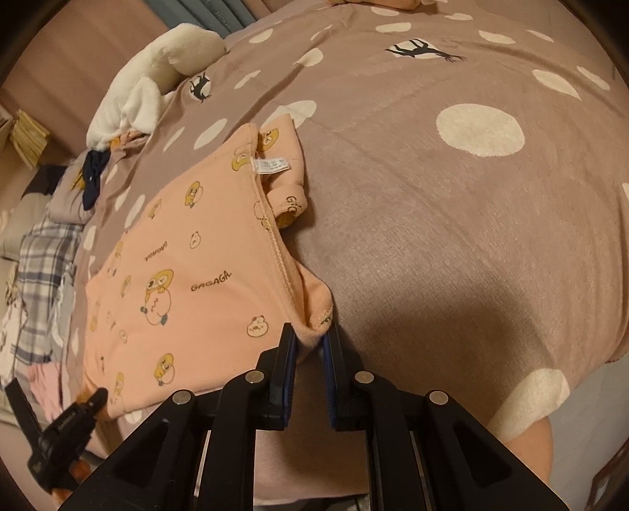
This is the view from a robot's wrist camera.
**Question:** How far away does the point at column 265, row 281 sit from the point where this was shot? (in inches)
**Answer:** 5.1 inches

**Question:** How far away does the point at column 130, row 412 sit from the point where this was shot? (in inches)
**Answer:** 5.7 inches

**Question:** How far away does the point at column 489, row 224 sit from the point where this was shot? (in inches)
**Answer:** 3.8 inches

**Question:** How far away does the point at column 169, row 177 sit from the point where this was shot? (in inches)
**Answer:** 11.6 inches

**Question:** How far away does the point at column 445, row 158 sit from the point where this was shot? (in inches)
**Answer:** 4.7 inches

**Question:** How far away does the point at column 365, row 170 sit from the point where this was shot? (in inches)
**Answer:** 5.5 inches

